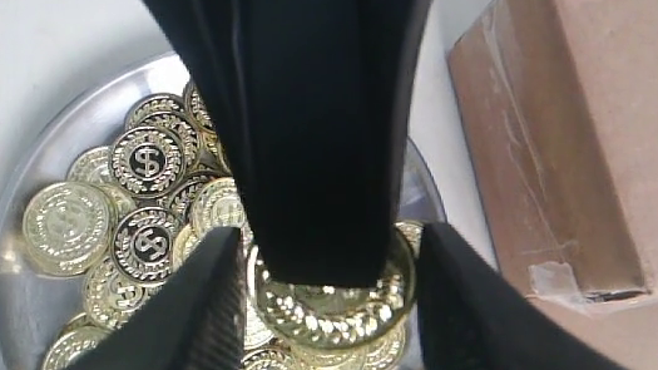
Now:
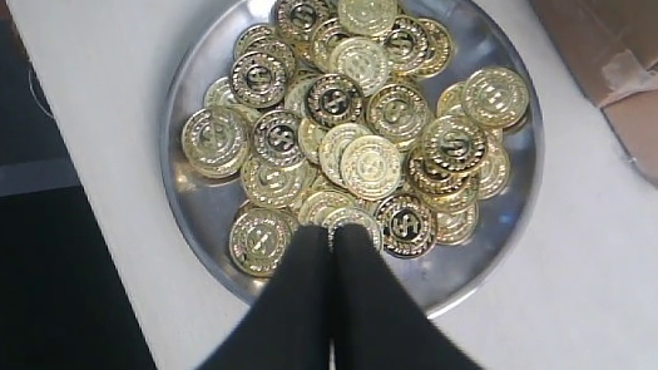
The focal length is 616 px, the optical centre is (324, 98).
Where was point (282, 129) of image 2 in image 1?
[156, 233]
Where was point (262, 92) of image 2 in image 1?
[146, 178]
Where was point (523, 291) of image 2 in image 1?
out of view
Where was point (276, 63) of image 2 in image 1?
[173, 147]
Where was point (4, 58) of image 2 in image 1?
out of view
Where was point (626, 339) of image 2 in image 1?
out of view
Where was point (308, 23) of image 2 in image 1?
hidden
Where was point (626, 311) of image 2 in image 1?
out of view
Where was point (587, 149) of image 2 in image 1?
hidden
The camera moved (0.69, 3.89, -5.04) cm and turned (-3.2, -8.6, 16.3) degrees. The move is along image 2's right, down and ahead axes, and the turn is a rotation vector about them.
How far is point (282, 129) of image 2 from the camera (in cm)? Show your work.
Match in image 1: (156, 233)
Lens distortion: small
Corrected for the turn = (156, 233) rotated by (3.2, 8.6, -16.3) degrees = (290, 222)
Shift in y = 222 − 129 = 93 px
Pixels from centre = 222 − 98 = 124 px
Depth = (focal length × move down − pixels from centre × move ahead) ÷ shift = (616 × 3.89 − 124 × (-5.04)) ÷ 93 = (2396.24 − (-624.96)) ÷ 93 = 3021.2 ÷ 93 = 32.5 cm
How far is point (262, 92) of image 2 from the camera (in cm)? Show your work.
Match in image 1: (146, 178)
Lens distortion: small
Corrected for the turn = (146, 178) rotated by (3.2, 8.6, -16.3) degrees = (266, 174)
Shift in y = 174 − 92 = 82 px
Pixels from centre = 174 − 98 = 76 px
Depth = (focal length × move down − pixels from centre × move ahead) ÷ shift = (616 × 3.89 − 76 × (-5.04)) ÷ 82 = (2396.24 − (-383.04)) ÷ 82 = 2779.28 ÷ 82 = 33.9 cm
